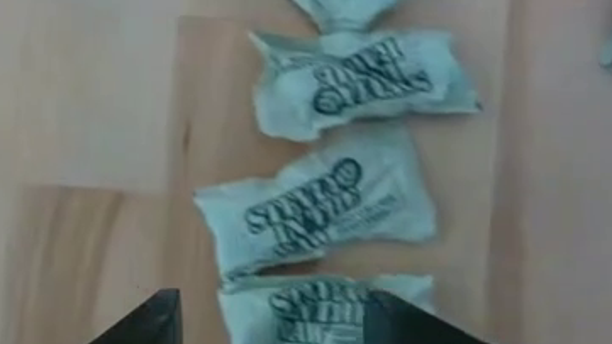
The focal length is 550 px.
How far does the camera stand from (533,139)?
0.155 meters

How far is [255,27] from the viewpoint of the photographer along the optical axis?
15.1 cm

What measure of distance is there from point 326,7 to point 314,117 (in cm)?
2.9

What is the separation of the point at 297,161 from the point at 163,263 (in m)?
0.045

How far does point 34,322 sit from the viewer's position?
0.462 feet

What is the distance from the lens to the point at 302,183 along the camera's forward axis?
0.142 meters

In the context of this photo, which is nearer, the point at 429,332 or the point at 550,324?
the point at 429,332

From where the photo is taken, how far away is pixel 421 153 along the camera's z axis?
0.153m

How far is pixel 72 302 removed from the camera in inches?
5.60

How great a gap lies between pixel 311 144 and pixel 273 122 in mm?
12

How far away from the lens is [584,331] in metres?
0.153

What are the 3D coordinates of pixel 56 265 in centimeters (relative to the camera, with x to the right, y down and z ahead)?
(-6.9, 2.6, 14.2)

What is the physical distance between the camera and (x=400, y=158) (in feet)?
0.489

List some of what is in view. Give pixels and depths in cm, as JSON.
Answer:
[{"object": "sachet", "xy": [314, 321], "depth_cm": 14.0}]

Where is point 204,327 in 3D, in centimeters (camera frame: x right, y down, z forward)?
(-2.8, 4.3, 14.5)

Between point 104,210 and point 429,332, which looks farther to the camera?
point 104,210

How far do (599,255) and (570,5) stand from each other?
0.066m
